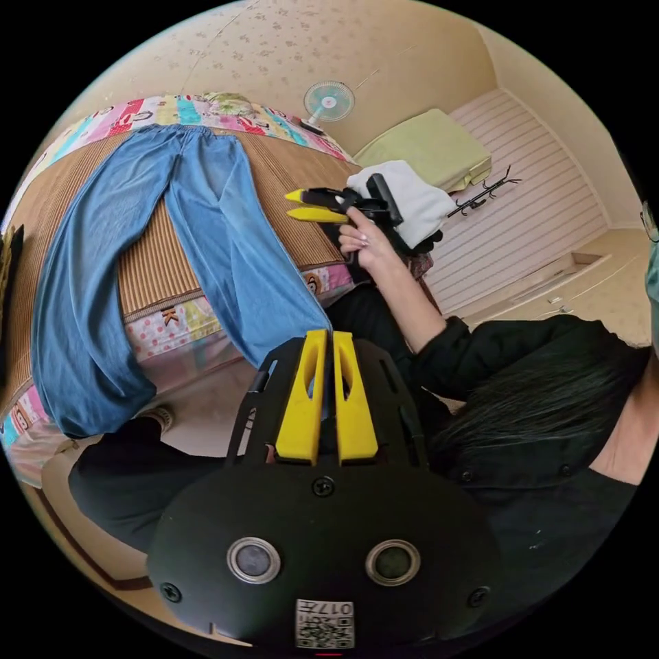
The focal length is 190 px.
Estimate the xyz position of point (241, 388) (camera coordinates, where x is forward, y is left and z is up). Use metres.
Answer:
(0.994, 0.511, -0.289)

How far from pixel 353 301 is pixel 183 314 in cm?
41.7

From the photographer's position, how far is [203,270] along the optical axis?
30.3 cm

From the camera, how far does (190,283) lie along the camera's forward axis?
29.3 cm

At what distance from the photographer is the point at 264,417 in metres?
0.071

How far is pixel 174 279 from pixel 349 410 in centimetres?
38.3

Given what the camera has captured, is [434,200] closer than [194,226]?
No

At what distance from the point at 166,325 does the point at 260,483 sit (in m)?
0.358

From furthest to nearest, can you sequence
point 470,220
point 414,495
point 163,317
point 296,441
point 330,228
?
point 470,220 → point 330,228 → point 163,317 → point 296,441 → point 414,495

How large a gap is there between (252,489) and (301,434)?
1.06 inches

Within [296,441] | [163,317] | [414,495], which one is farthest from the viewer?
[163,317]

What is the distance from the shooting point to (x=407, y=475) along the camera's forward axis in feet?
0.158

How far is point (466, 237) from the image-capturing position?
1.777 m

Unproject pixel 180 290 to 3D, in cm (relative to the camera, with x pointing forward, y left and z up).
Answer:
(27.9, 27.5, 8.3)

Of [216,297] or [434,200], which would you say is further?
[434,200]

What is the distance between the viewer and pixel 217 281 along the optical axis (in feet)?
1.015

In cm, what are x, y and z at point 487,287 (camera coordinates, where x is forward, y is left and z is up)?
(189.1, -190.1, 60.4)

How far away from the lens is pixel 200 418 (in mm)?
811

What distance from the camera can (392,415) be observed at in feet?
0.242

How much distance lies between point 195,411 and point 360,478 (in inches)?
43.30

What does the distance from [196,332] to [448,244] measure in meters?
2.593

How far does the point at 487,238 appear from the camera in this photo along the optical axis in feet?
5.299
